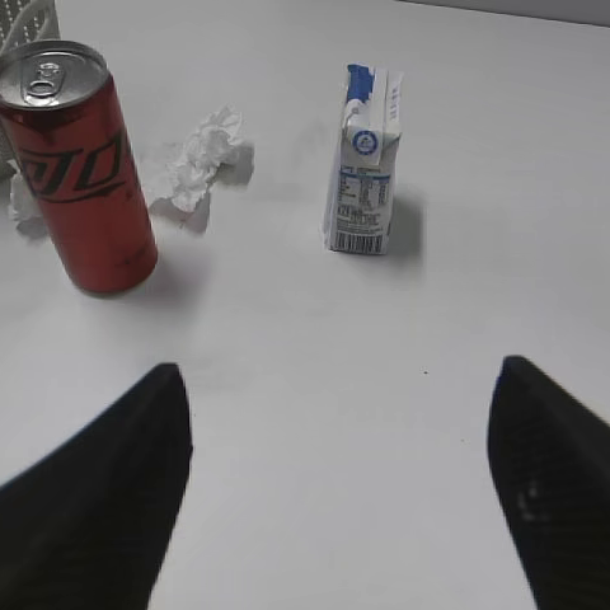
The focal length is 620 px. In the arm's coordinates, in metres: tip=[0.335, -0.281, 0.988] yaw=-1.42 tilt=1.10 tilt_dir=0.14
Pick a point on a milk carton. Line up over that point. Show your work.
Milk carton: at (366, 163)
Going straight down, the gripper lands: below the picture
Gap right in the picture ~ 0.019 m
Gap up in the picture ~ 0.221 m
Picture right, in the arm's axes = (cos(yaw), sin(yaw)) = (cos(-1.42), sin(-1.42)) = (0.150, -0.989)
Picture up, in the arm's axes = (-sin(yaw), cos(yaw)) = (0.989, 0.150)
Move = gap right * picture right + gap up * picture up = 0.019 * (0.150, -0.989) + 0.221 * (0.989, 0.150) = (0.221, 0.014) m
Goal = tip + move = (0.335, -0.281) + (0.221, 0.014) = (0.556, -0.267) m
Distance to move = sqrt(0.221**2 + 0.014**2) = 0.221 m
Lined up to begin with (within 0.02 m)? 0.221 >= 0.02, so no
